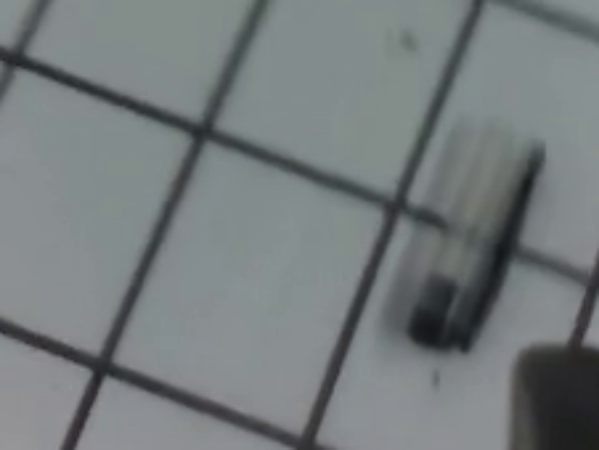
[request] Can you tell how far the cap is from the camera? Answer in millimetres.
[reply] Roughly 325 millimetres
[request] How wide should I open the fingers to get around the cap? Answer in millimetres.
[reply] Roughly 19 millimetres
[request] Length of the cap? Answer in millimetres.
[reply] Roughly 48 millimetres
